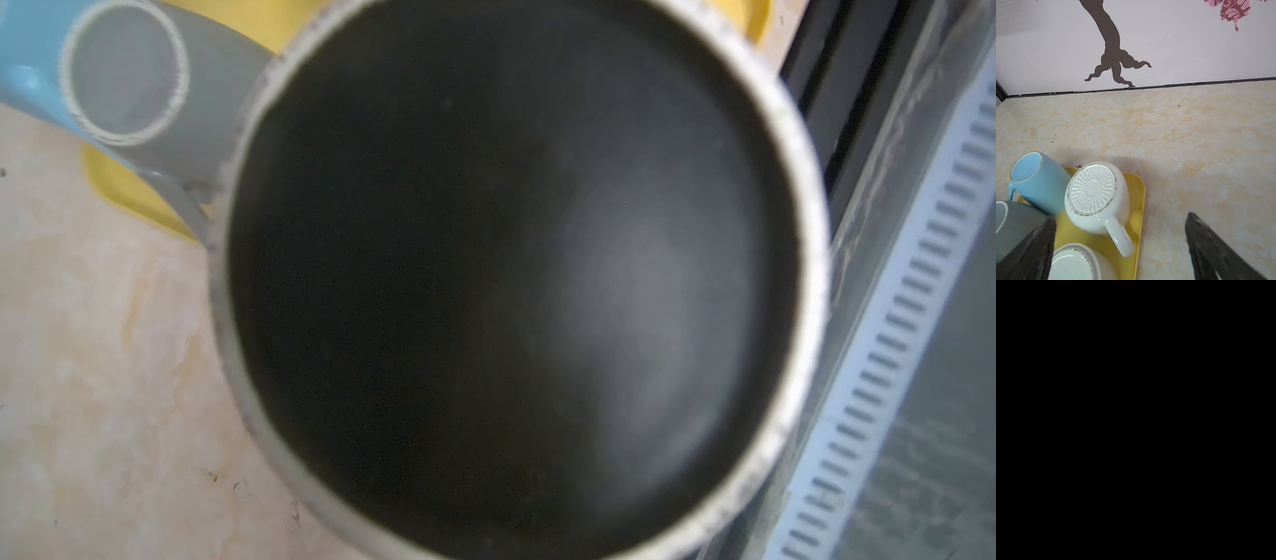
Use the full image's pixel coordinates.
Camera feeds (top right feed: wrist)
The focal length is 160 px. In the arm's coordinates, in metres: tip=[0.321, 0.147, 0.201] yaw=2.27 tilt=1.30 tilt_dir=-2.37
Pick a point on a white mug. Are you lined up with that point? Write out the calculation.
White mug: at (1093, 191)
Where the gripper would land, going straight down: (1149, 273)
Gap right in the image ~ -0.059 m
Gap up in the image ~ 0.076 m
Image right, in the arm's axes = (cos(yaw), sin(yaw)) = (cos(2.27), sin(2.27)) = (-0.644, 0.765)
Image up, in the arm's axes = (-sin(yaw), cos(yaw)) = (-0.765, -0.644)
Move = gap right * image right + gap up * image up = -0.059 * (-0.644, 0.765) + 0.076 * (-0.765, -0.644) = (-0.020, -0.094) m
Goal = tip + move = (0.321, 0.147) + (-0.020, -0.094) = (0.301, 0.053) m
Distance to move = sqrt((-0.020)**2 + (-0.094)**2) = 0.096 m
Lined up (within 0.02 m)? 0.096 >= 0.02, so no
